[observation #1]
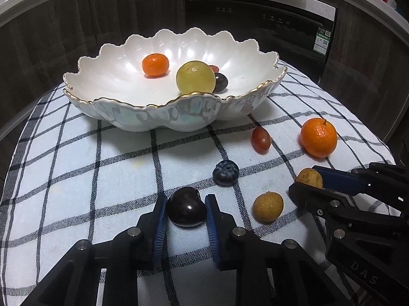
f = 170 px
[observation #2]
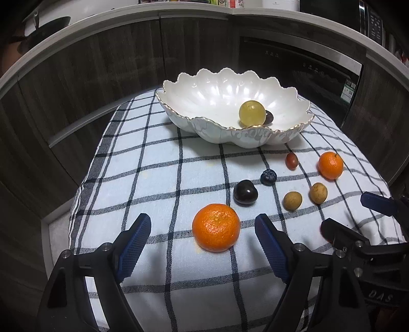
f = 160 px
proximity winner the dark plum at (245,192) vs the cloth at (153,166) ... dark plum
